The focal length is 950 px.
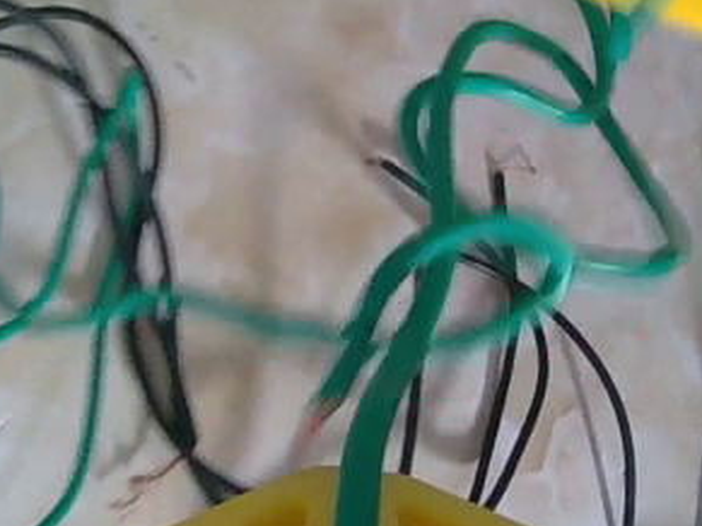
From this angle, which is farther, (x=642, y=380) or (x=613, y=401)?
(x=642, y=380)

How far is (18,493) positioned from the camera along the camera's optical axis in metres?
0.209

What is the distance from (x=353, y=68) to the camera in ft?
0.963

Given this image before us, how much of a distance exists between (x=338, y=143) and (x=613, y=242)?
0.374 feet

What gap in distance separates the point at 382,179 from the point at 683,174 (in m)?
0.145

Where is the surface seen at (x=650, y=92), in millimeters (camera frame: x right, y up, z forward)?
(118, 67, 372)

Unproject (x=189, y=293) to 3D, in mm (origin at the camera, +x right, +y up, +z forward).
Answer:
(-41, -7, 243)

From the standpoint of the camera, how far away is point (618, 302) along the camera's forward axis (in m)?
0.328

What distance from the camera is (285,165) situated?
270 mm

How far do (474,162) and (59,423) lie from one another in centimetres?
15.6

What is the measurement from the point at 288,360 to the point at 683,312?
165 mm

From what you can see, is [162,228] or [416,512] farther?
[162,228]

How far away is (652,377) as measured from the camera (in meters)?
0.327

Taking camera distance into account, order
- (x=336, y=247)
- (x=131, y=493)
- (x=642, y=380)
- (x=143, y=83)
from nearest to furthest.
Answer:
(x=131, y=493) → (x=143, y=83) → (x=336, y=247) → (x=642, y=380)

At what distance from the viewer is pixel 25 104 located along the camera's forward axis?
9.17 inches

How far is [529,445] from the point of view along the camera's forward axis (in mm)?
289

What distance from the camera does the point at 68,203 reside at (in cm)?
23.2

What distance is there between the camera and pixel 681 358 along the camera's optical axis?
0.338 meters

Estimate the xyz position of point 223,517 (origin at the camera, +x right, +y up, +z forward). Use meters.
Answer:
(-0.011, -0.021, 0.083)

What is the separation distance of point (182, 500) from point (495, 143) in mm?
158

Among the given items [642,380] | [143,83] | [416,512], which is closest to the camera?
[416,512]

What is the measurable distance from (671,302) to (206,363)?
0.183 meters

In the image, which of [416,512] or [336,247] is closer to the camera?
[416,512]
